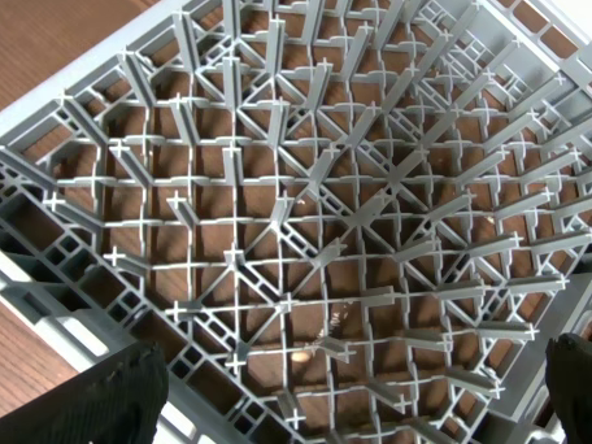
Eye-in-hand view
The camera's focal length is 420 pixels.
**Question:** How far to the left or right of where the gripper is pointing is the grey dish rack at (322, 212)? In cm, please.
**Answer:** 2.7 centimeters to the left.

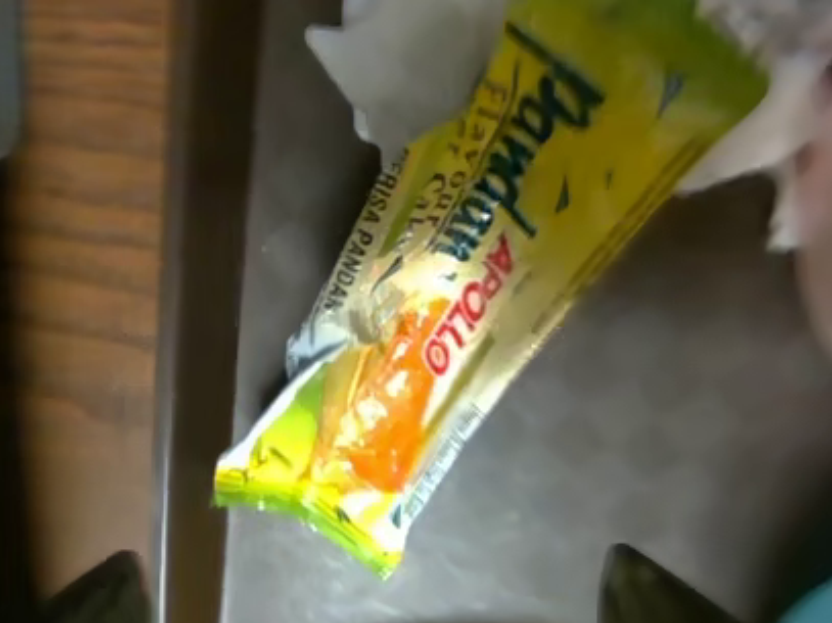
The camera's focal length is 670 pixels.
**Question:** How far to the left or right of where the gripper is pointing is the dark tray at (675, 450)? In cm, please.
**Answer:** 7.2 centimeters to the right.

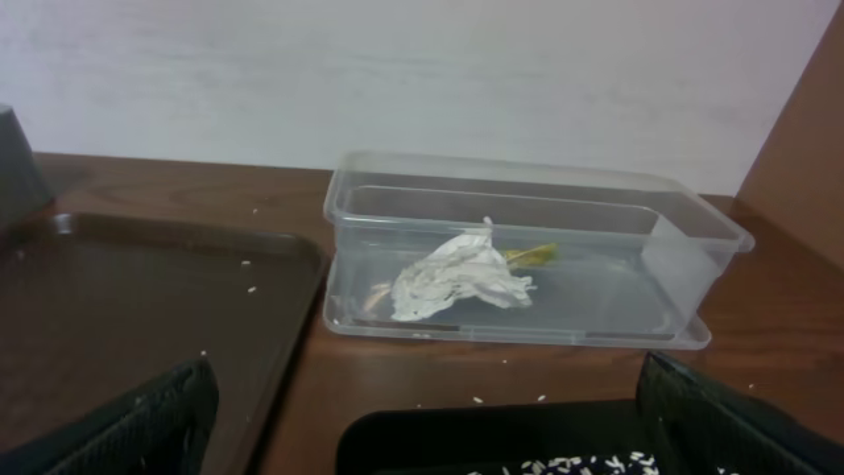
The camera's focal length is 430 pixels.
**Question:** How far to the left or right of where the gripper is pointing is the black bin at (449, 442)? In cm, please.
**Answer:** 1.7 centimeters to the right.

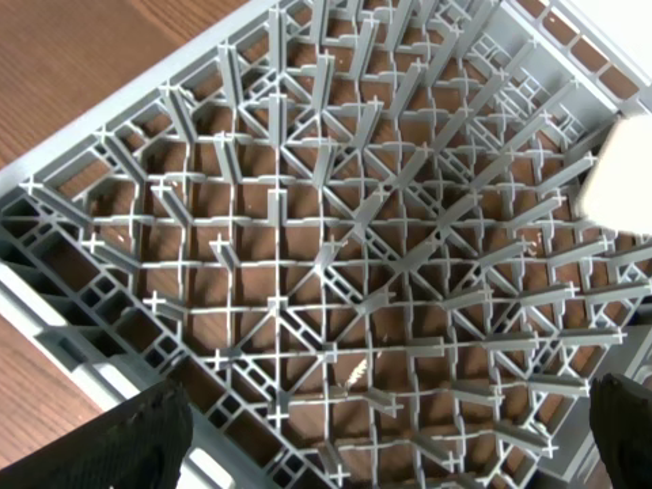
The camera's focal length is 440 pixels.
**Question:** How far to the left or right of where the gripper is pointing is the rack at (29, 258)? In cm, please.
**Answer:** 27.2 centimeters to the left.

